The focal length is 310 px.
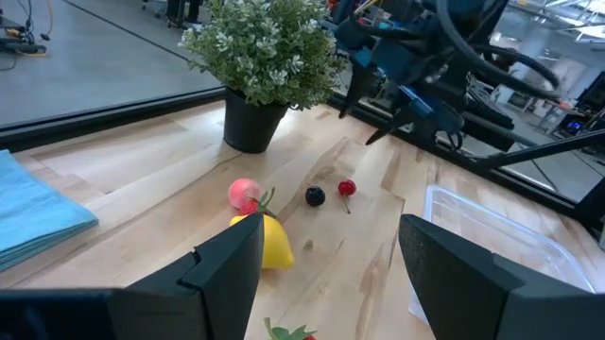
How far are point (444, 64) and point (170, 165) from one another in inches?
13.36

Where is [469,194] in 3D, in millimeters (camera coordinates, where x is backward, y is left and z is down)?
(-586, -316, 41)

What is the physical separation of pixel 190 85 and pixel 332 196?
2488 millimetres

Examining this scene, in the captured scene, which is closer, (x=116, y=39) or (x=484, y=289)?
(x=484, y=289)

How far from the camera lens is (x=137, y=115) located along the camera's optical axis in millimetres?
455

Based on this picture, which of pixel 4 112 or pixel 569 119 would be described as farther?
pixel 569 119

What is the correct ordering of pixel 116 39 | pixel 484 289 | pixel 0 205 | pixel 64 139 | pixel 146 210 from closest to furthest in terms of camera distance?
pixel 484 289 → pixel 0 205 → pixel 146 210 → pixel 64 139 → pixel 116 39

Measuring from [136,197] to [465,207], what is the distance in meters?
0.47

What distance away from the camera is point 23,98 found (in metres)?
1.70

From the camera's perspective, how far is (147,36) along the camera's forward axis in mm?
3196

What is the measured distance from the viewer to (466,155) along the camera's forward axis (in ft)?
2.33

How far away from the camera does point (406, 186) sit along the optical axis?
1.716 feet

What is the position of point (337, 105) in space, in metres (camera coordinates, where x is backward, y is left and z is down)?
(-0.780, -0.081, -0.172)

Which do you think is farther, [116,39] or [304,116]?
[116,39]

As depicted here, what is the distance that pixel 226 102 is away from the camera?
417 millimetres

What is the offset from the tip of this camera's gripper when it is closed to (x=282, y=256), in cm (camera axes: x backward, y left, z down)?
(-15.8, 3.0, 5.4)

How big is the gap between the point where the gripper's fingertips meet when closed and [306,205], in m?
0.29

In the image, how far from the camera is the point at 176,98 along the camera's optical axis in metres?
0.52

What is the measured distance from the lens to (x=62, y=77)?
79.37 inches

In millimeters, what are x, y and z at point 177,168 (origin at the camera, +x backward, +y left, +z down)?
(-380, 159, -5)

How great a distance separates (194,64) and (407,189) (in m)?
0.38

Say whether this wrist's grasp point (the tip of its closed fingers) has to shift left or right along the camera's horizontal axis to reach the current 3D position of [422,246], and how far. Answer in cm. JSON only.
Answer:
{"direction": "right", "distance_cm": 2.4}

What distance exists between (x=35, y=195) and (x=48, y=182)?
0.133ft

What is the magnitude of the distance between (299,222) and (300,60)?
0.18 meters

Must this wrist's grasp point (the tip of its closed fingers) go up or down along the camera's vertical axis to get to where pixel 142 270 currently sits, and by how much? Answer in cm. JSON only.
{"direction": "down", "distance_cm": 6.1}

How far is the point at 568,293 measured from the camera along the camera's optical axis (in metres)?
0.06

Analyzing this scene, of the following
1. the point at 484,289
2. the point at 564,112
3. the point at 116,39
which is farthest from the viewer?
the point at 564,112
